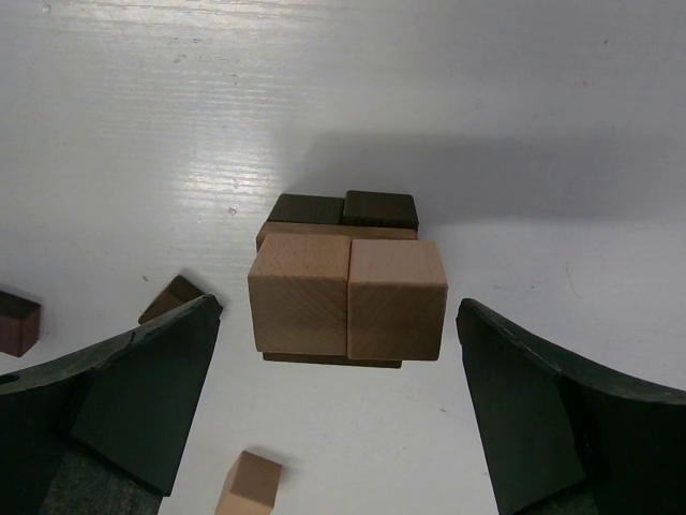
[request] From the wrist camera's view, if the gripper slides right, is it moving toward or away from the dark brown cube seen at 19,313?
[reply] Away from
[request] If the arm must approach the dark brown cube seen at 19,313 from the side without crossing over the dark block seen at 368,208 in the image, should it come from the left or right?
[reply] Left
